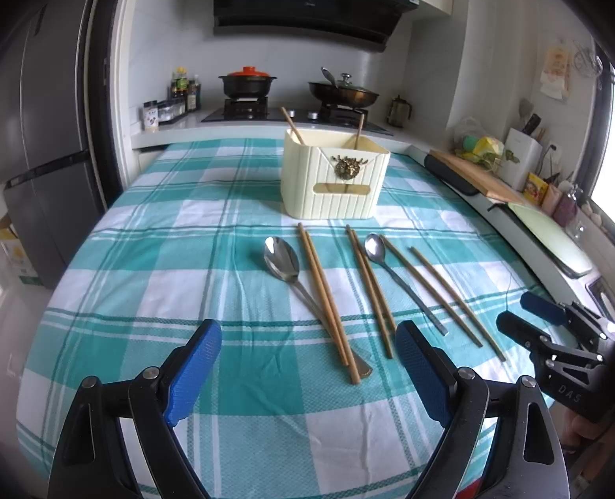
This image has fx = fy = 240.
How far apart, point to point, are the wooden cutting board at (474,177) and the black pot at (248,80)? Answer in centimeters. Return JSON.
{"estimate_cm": 88.1}
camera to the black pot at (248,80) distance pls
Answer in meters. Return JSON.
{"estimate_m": 0.782}
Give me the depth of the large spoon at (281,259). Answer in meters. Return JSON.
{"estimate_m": 0.295}
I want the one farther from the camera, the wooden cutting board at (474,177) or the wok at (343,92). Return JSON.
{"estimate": "wok"}
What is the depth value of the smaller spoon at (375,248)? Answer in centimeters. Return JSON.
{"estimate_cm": 33.7}
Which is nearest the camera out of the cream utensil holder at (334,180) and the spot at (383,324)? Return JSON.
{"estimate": "spot at (383,324)"}
